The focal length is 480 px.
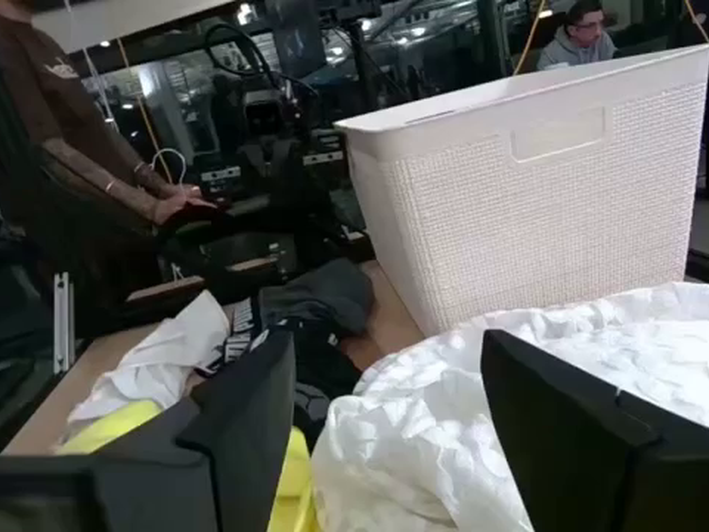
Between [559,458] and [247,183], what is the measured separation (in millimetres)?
546

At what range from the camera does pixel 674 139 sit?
41.2 centimetres

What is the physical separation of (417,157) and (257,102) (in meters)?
0.28

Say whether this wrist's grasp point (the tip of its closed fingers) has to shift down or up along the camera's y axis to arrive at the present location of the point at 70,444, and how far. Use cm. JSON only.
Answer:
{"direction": "down", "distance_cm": 10.8}

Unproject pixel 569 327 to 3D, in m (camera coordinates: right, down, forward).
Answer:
(0.152, 0.043, 0.339)

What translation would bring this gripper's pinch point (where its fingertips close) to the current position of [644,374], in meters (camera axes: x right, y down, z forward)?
(0.135, 0.035, 0.128)

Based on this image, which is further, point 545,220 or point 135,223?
point 135,223

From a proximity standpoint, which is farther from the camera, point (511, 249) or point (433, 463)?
point (511, 249)

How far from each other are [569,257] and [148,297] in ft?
2.19

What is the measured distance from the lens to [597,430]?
0.07 m

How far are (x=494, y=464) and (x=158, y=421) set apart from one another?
0.18m

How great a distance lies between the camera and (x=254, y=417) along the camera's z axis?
0.241 ft

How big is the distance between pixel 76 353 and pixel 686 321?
0.75 m

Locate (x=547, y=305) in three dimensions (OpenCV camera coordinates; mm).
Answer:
(184, 37, 458)

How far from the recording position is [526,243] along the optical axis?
0.43 m

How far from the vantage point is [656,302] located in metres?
0.34

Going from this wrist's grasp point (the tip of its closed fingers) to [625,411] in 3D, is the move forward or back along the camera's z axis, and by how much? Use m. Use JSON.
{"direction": "back", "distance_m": 0.041}

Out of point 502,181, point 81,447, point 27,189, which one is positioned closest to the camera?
point 81,447

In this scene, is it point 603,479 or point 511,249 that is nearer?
point 603,479

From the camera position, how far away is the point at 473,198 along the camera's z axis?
0.41m

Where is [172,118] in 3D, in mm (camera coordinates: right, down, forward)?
(-1418, -1143, 3699)

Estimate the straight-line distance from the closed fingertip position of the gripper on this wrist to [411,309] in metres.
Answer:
0.42

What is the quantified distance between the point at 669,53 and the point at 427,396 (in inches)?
14.07

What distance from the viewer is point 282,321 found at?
0.53 metres

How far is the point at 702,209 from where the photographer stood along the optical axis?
9.754 feet

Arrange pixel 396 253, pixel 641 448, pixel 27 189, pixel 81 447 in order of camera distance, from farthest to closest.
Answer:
pixel 27 189 → pixel 396 253 → pixel 81 447 → pixel 641 448

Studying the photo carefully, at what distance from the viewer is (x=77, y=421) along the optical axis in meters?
0.45
